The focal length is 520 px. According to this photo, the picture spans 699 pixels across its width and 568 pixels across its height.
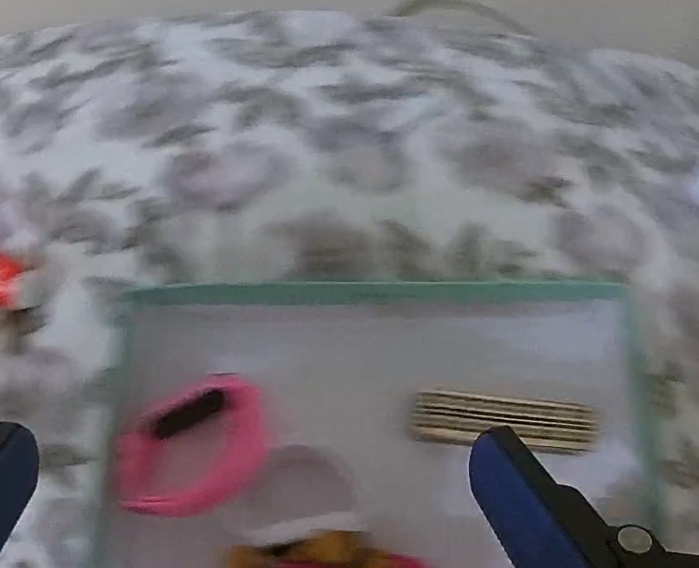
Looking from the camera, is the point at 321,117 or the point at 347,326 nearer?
the point at 347,326

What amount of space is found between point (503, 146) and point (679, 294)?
13.7 cm

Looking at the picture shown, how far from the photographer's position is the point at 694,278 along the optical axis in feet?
0.87

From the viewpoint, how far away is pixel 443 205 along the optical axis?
0.893 ft

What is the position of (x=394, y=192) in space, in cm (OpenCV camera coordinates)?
(2.5, -4.8, 27.4)

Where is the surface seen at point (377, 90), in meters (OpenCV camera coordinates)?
(0.021, -0.119, 0.309)

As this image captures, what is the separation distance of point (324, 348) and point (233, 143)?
13.3 centimetres

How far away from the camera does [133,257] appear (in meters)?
0.25

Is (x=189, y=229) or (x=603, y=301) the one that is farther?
(x=189, y=229)

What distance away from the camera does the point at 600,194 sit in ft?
0.93

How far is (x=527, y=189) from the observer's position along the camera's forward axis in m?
0.28

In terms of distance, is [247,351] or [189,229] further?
[189,229]

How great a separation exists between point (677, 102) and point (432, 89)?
212mm

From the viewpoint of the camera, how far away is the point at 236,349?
8.87 inches

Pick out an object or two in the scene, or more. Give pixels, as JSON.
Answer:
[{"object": "striped block", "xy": [508, 419]}, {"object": "pink ring", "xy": [195, 444]}, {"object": "clear glass box", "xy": [368, 288]}]

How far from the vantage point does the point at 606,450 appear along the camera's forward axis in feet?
0.70

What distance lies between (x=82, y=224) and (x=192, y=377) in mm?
112

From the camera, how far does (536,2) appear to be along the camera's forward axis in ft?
1.16
